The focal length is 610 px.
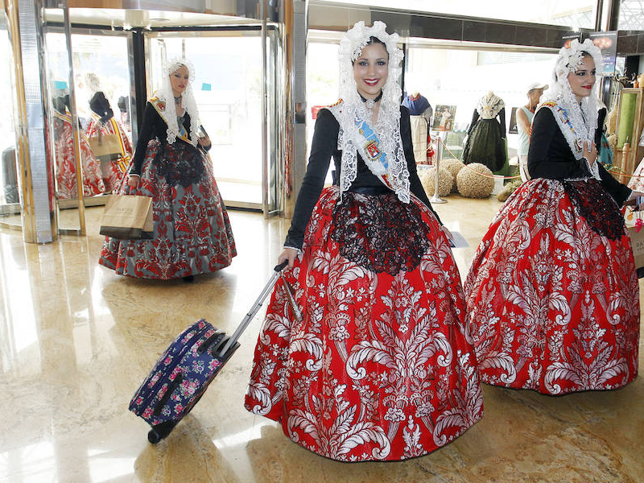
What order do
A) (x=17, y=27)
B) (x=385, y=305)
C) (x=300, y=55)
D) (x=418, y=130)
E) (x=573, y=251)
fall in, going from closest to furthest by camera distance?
(x=385, y=305), (x=573, y=251), (x=17, y=27), (x=300, y=55), (x=418, y=130)

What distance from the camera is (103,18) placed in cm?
731

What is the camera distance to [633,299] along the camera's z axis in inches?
117

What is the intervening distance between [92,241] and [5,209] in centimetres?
171

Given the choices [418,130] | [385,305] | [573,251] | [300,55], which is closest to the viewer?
[385,305]

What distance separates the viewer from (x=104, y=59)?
7.84 metres

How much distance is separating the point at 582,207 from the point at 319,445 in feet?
5.57

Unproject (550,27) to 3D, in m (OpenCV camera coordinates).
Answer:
(3.31, -3.10, 8.75)

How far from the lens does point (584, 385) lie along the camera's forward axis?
284 centimetres

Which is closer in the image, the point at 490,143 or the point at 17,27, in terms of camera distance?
the point at 17,27

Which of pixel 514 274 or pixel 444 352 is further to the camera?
pixel 514 274

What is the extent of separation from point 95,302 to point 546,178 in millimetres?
3137

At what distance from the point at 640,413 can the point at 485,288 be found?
920 mm

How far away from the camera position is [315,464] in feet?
7.97

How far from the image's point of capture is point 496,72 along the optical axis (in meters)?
9.11

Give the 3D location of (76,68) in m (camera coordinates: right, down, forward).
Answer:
(-3.10, -2.19, 7.78)

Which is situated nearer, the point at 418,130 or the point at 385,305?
the point at 385,305

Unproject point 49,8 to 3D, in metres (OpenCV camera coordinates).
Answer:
(-2.61, -2.23, 5.90)

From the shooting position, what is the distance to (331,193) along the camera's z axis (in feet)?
8.32

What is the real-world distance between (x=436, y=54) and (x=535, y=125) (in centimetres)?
596

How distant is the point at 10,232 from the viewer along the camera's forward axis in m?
6.65

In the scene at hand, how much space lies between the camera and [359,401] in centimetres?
221

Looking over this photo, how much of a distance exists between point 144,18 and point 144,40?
106 centimetres
